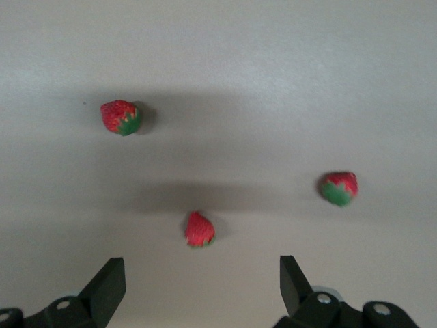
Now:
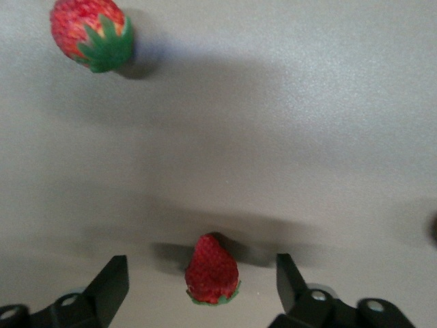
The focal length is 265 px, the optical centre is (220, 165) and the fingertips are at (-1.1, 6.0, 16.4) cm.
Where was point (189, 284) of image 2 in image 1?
[188, 237]
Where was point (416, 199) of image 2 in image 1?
[309, 171]
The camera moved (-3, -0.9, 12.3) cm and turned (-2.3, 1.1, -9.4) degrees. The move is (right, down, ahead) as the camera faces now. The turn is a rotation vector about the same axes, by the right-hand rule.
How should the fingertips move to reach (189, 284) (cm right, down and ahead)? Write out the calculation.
Same point in image 1: (188, 237)
Lens distortion: small
With the camera's turn undone = (188, 237) rotated by (2.3, -1.1, 9.4) degrees = (173, 219)
Shift in y = 219 − 284 = -65 px
Pixels from centre = 219 − 165 = 54 px
Depth = (focal length × move down − pixels from centre × move ahead) ÷ shift = (265 × (-0.9) − 54 × 12.3) ÷ (-65) = (-238.5 − 664.2) ÷ (-65) = -902.7 ÷ (-65) = 13.9 cm
Right of the camera = (x − centre x) × depth ÷ focal length = (189 − 220) × 13.9 ÷ 265 = -1.6 cm
Down from the camera = (y − centre y) × depth ÷ focal length = (284 − 165) × 13.9 ÷ 265 = 6.2 cm
From the fingertips = (right, down, depth) − fingertips = (-1.6, 6.2, 13.9) − (-1.1, 6.0, 16.4) = (-0.5, 0.2, -2.5) cm
Is that point where the fingertips would close? yes
